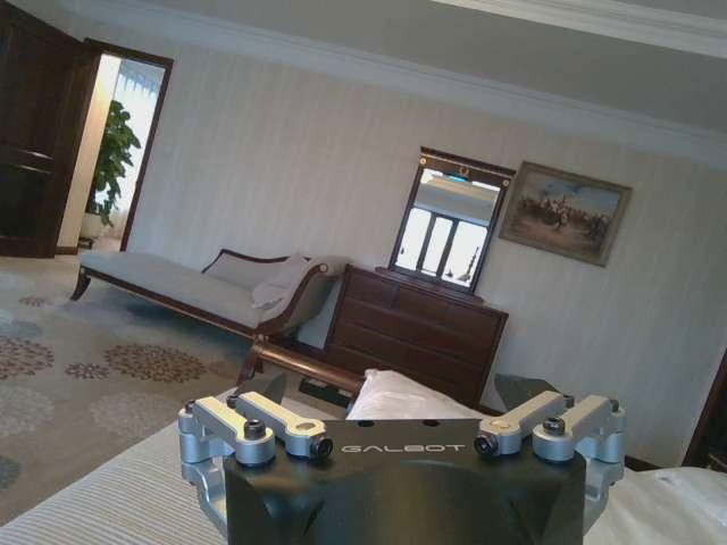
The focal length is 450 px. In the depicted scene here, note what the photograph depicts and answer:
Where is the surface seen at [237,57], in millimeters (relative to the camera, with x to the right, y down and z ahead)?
(-1060, -1847, 3727)

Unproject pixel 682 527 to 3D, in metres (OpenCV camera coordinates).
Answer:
(0.814, 0.641, 1.137)

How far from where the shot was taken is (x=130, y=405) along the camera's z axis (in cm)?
208.9

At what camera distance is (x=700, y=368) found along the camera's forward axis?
317.0cm

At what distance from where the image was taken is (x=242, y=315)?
3011 mm

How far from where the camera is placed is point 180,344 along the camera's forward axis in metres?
3.023

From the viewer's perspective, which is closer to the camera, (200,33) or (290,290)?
(290,290)

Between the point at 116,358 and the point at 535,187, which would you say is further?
the point at 535,187

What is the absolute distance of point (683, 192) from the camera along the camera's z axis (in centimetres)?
315.1

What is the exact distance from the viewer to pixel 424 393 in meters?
1.521

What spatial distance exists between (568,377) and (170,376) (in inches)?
108.53

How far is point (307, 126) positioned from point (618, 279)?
2.668 m

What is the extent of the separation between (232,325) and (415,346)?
4.099ft

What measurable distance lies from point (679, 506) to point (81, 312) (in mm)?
3419

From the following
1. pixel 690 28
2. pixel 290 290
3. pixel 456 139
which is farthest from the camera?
pixel 456 139

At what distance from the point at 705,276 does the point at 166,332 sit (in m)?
3.861

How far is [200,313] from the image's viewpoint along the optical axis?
3.060 m

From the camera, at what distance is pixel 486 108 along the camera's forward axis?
132.87 inches

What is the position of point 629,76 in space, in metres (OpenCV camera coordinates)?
(1.599, -1.212, 2.672)

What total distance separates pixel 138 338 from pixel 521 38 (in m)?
3.031

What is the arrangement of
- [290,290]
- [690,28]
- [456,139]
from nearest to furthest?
1. [690,28]
2. [290,290]
3. [456,139]

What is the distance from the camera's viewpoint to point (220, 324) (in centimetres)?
303.5

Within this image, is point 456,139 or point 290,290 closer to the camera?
point 290,290
